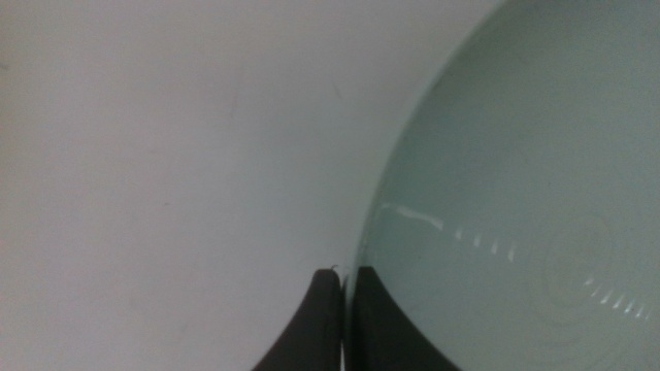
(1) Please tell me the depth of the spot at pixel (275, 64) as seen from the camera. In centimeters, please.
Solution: About 17.5 centimeters.
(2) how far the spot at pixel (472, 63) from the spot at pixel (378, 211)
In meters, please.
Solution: roughly 0.050 meters
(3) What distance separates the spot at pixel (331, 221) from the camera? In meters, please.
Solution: 0.181 meters.
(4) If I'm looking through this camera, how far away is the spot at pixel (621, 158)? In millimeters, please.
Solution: That's 137 millimeters.
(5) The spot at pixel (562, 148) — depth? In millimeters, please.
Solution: Roughly 135 millimeters.
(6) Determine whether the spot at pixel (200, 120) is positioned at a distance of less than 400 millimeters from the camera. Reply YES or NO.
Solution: YES
